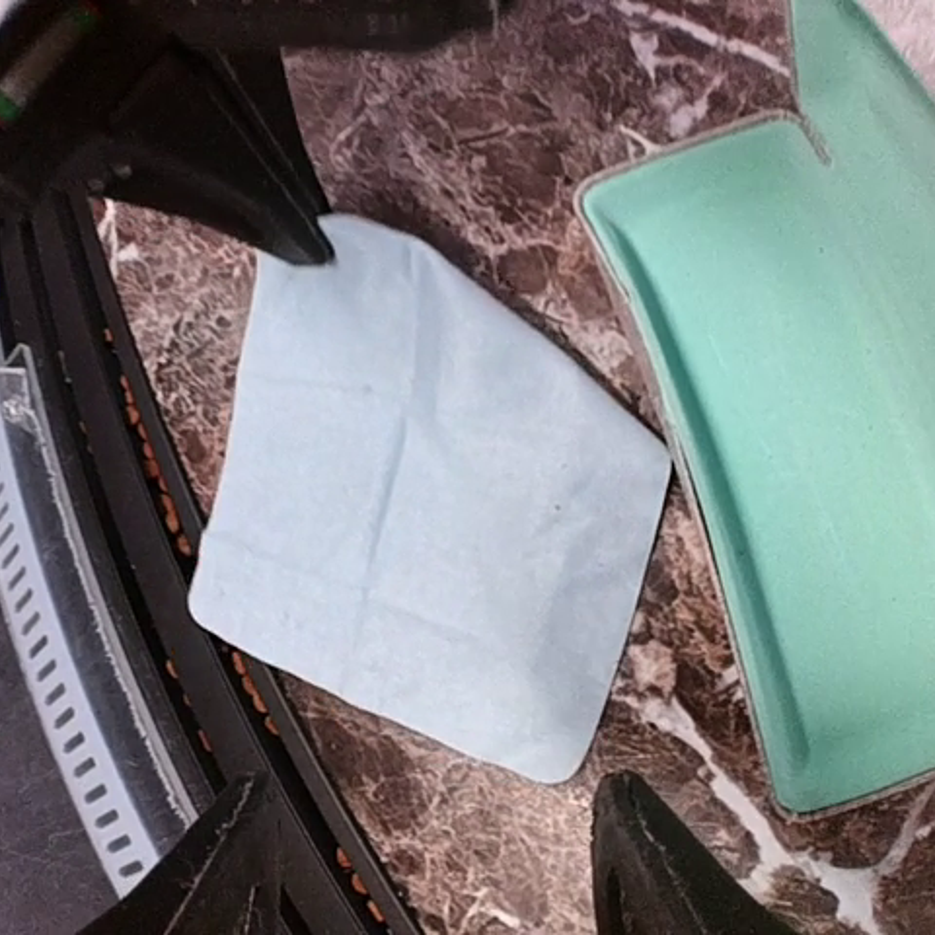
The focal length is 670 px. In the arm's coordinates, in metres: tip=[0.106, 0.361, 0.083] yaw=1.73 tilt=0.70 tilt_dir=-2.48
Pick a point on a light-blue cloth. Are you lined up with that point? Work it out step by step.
Light-blue cloth: at (427, 544)
Spot straight below the gripper: (546, 715)
Error right in the image: about -0.032 m
Error up in the image: about 0.045 m
Image right, in the arm's axes = (cos(yaw), sin(yaw)) = (cos(1.73), sin(1.73)) = (-0.159, 0.987)
Image up, in the arm's axes = (-sin(yaw), cos(yaw)) = (-0.987, -0.159)
Move = error right * image right + error up * image up = -0.032 * (-0.159, 0.987) + 0.045 * (-0.987, -0.159) = (-0.039, -0.039) m
Goal = tip + move = (0.106, 0.361) + (-0.039, -0.039) = (0.067, 0.322) m
Length of the move = sqrt((-0.039)^2 + (-0.039)^2) = 0.055 m
Lined up (within 0.02 m)? 0.055 >= 0.02, so no
